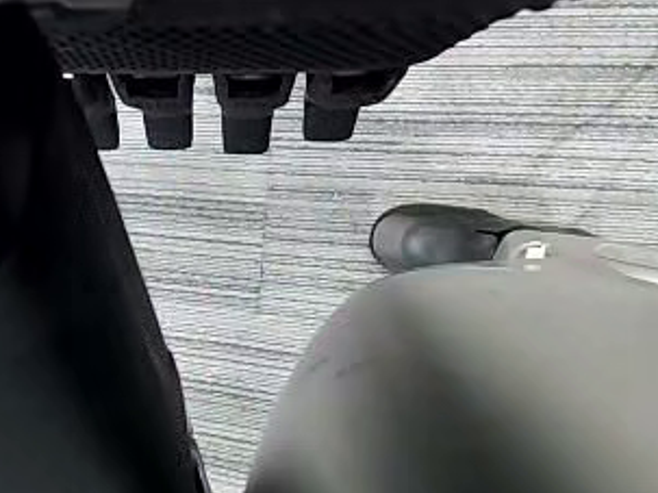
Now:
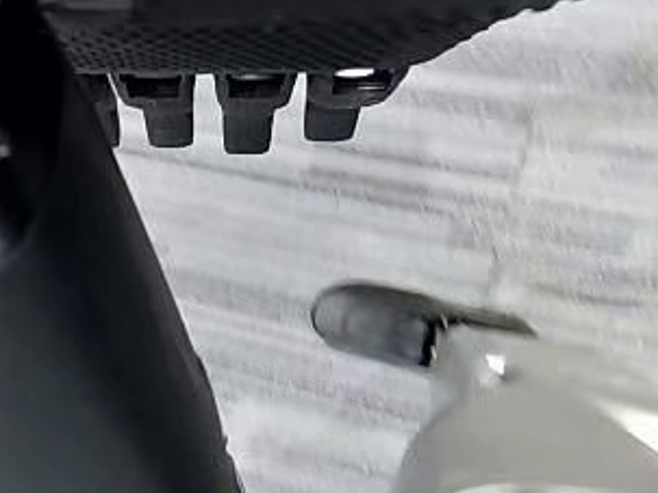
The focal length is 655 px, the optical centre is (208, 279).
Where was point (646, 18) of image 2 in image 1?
out of view
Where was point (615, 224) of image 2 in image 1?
hidden
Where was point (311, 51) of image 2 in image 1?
on the gripper
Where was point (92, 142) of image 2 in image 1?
on the gripper
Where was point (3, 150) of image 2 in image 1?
on the gripper
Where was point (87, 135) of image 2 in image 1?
on the gripper
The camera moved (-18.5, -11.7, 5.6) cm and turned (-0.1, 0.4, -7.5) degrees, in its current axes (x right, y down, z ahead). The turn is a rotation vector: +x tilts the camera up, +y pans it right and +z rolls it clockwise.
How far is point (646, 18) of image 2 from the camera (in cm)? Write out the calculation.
Match in image 1: out of view, so can't triangulate
Depth by eye: about 53.0 cm
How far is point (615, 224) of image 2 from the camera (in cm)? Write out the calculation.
Match in image 1: hidden, so can't triangulate
Depth by eye: about 54.7 cm
